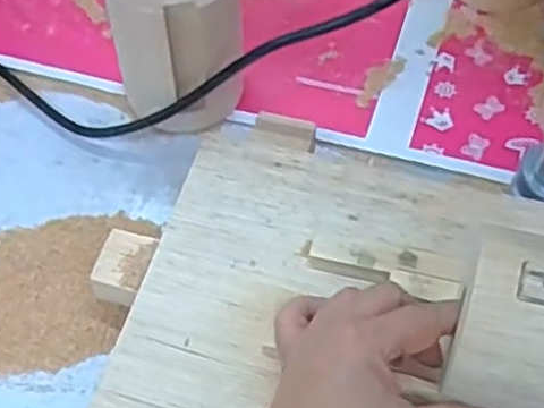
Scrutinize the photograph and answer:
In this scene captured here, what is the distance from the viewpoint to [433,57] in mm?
558

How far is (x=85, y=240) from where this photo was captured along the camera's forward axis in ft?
1.555

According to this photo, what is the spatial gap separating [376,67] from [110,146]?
0.189m

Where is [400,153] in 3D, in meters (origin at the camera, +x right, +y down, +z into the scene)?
(0.081, -0.031, 0.512)

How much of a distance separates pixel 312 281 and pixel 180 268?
0.238ft

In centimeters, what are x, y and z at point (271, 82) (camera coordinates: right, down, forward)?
(-0.1, -8.1, 54.5)

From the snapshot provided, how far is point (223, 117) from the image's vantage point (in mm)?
528

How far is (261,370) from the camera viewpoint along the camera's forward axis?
39.4 centimetres

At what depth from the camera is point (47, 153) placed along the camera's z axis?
20.24 inches

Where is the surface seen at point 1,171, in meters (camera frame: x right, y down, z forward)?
(-0.176, -0.021, 0.510)

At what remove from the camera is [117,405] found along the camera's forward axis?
1.264 ft

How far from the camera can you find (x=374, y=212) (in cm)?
44.8

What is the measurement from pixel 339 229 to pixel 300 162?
0.173 ft

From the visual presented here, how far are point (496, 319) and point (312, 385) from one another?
8.1 cm

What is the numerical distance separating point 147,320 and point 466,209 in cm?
18.8

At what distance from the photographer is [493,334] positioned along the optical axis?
318 millimetres

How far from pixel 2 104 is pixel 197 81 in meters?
0.148

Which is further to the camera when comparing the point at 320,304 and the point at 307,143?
the point at 307,143

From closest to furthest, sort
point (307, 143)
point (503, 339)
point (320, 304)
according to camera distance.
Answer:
point (503, 339) < point (320, 304) < point (307, 143)

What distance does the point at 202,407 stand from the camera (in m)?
0.384

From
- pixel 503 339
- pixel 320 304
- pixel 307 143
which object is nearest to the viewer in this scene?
pixel 503 339

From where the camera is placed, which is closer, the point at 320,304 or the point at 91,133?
the point at 320,304
